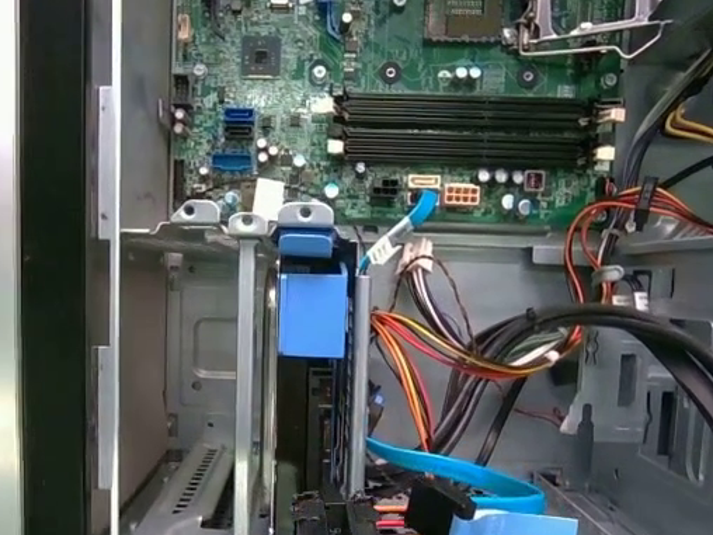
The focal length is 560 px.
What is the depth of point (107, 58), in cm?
16.0
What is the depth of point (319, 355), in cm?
17.5
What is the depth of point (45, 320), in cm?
16.0
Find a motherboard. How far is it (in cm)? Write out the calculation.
Position in the image: (365, 93)
Edge pixels: (172, 96), (618, 104)
Size in pixels = √((618 - 172)² + (104 - 96)²) = 446 px
True size ≈ 23.7 cm
Distance from the camera = focal length × true size / size in pixels = 560 × 23.7 / 446 = 29.8 cm
